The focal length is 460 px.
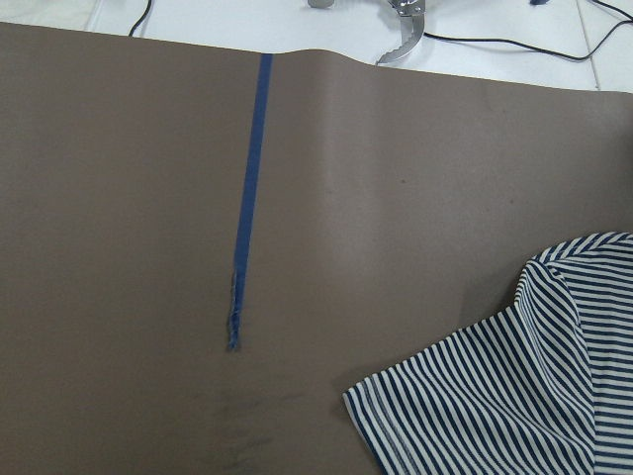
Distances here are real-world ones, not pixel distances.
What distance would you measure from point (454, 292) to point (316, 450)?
0.15 meters

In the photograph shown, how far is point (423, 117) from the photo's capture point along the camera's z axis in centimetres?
39.9

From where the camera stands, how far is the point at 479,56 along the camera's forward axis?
57.5cm

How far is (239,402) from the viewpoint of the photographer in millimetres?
291

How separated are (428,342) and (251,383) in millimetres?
124

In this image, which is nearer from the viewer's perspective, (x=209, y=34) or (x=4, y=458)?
(x=4, y=458)

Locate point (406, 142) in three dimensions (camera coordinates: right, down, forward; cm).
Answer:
(7.5, -8.2, 38.6)

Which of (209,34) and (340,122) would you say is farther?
(209,34)

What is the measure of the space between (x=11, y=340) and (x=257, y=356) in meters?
0.16

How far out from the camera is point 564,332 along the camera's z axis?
0.33m

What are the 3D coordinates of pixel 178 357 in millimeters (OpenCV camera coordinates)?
(-89, 76, 298)

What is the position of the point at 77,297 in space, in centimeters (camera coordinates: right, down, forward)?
(-15.9, 3.8, 30.6)

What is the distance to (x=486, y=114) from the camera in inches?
16.05

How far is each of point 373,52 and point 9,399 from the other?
493 millimetres

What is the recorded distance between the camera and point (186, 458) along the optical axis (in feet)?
0.90

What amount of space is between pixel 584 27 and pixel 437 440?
59.9 cm

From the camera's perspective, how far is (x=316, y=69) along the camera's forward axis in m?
0.41

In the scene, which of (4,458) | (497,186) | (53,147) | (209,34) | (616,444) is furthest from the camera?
(209,34)

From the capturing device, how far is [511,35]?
59.8 centimetres

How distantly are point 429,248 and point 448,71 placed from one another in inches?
11.99

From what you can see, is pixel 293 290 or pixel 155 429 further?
pixel 293 290

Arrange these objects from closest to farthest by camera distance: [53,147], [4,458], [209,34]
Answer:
[4,458], [53,147], [209,34]

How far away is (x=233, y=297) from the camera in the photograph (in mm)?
315
